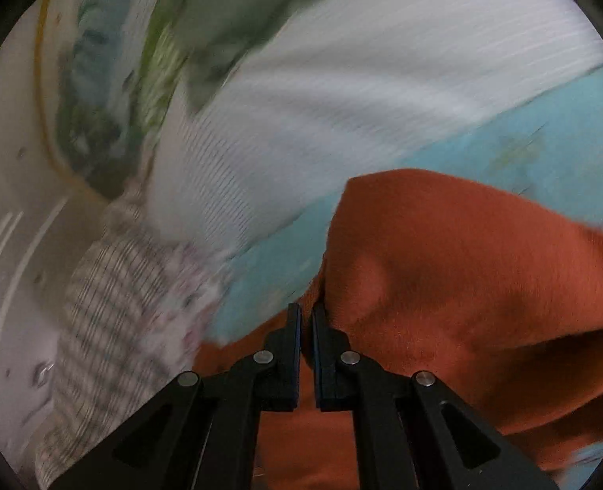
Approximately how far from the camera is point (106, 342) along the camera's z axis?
499 mm

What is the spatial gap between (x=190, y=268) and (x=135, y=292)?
0.675ft

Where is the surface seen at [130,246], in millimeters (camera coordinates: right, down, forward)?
(-555, 4, 651)

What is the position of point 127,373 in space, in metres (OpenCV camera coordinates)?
(-0.517, 0.379, 0.509)

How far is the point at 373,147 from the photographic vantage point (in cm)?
33.6

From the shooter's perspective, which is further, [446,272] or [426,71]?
[426,71]

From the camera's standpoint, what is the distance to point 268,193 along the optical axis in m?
0.475

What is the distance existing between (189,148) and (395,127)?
38.6 cm

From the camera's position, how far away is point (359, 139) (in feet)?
1.093

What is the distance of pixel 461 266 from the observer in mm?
97

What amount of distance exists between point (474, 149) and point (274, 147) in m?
0.302

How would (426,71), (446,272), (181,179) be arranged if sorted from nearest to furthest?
(446,272) → (426,71) → (181,179)

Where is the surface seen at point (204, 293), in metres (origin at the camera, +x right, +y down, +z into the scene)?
(-0.277, 0.137, 0.649)

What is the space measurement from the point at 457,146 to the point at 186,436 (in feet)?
1.174

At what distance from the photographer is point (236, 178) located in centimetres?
45.9

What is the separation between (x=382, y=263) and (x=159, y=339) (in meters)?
0.723

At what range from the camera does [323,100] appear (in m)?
0.297

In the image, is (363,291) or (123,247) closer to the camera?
(363,291)

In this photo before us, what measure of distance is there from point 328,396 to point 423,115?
0.341m

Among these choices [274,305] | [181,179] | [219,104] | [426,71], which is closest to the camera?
[426,71]

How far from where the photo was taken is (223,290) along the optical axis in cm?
65.3

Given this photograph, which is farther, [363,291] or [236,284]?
[236,284]

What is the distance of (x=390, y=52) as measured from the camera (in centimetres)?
21.9
